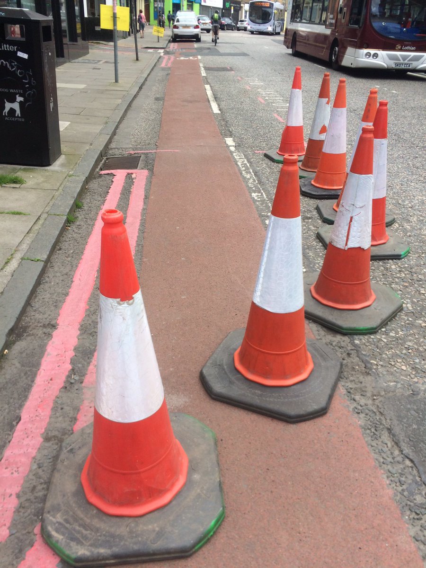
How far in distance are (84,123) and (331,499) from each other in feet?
25.1

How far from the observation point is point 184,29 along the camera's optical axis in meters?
32.4

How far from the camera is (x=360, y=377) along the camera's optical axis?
9.25 ft

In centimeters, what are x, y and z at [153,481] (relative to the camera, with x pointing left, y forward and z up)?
(25, 198, -81)

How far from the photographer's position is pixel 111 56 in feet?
66.7

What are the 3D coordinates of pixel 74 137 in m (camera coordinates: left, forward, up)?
(2.10, 7.32, 2.21)

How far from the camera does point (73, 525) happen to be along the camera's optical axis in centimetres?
192

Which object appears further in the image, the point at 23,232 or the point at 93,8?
the point at 93,8

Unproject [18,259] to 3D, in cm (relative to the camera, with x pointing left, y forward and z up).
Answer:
(153, 381, 19)

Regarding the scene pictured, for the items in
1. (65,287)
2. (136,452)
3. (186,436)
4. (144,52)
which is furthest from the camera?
(144,52)

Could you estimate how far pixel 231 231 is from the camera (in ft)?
15.6

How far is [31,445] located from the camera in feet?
7.63

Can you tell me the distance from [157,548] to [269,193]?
455cm

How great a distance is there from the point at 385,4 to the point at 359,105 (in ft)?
18.6

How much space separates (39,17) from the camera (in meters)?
5.39

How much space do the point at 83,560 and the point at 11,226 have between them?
327 centimetres

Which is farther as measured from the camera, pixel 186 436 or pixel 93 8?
pixel 93 8

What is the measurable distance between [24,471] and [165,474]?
0.68 meters

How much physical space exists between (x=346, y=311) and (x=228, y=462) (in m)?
1.54

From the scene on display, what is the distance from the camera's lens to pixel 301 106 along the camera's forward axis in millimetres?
6270

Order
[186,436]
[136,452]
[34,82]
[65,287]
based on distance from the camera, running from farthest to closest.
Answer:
[34,82]
[65,287]
[186,436]
[136,452]

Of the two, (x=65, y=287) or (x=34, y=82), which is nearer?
(x=65, y=287)

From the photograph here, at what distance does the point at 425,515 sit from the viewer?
203 cm
